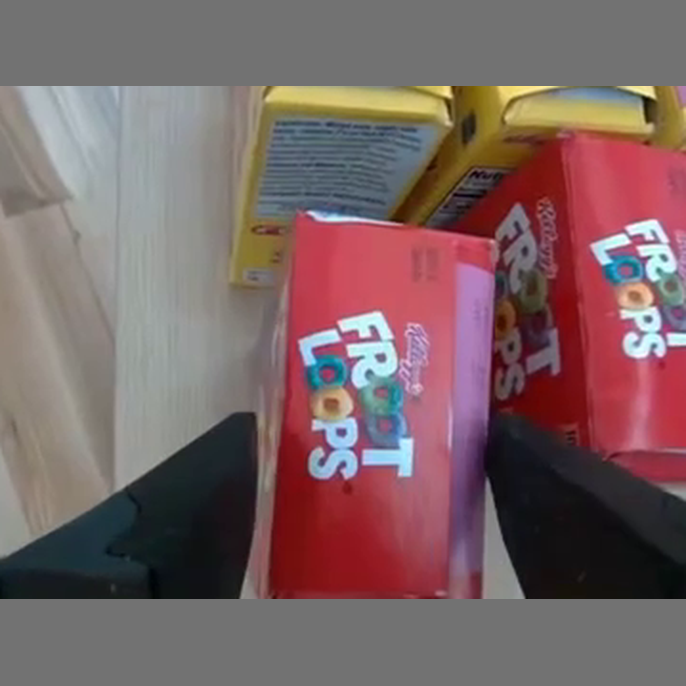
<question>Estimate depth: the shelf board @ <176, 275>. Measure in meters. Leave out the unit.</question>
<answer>0.227</answer>
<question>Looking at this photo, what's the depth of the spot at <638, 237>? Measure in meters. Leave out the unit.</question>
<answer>0.124</answer>
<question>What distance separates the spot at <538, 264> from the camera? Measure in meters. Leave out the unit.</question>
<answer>0.137</answer>
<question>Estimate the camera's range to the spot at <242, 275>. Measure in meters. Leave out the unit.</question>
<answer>0.220</answer>
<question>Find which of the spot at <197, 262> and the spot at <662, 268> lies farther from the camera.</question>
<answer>spot at <197, 262></answer>
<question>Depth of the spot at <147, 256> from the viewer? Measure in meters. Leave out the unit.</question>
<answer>0.226</answer>
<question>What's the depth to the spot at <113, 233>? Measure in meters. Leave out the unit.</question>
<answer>0.374</answer>
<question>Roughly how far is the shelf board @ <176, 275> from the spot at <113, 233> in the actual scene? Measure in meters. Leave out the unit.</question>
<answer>0.172</answer>
